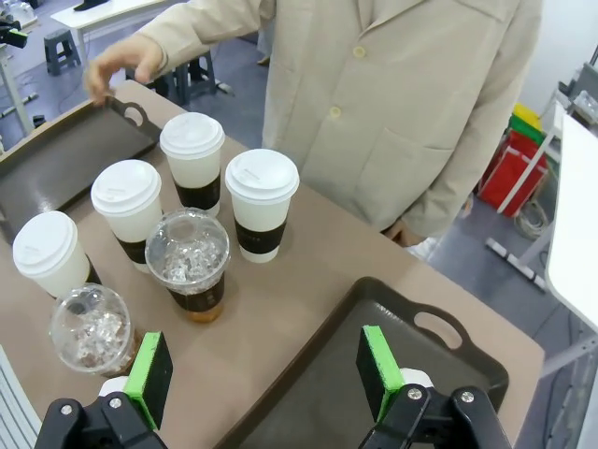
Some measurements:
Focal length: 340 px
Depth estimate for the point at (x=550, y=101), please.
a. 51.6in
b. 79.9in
b

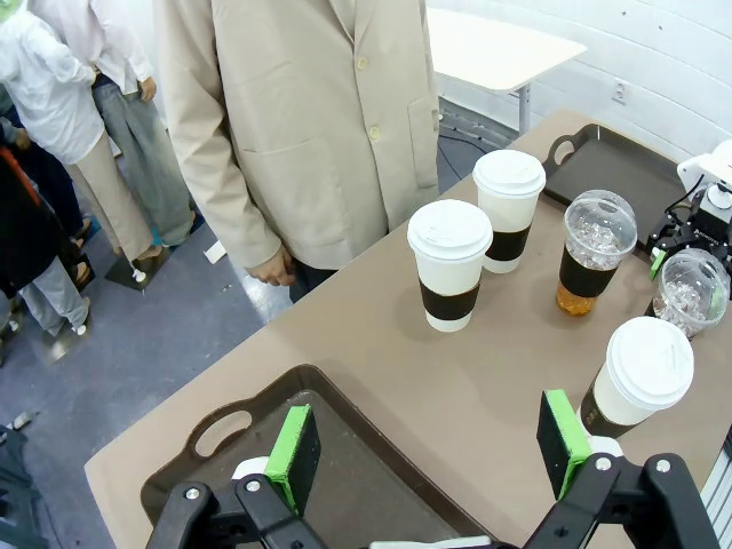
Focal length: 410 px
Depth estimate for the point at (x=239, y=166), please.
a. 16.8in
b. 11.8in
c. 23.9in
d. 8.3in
c

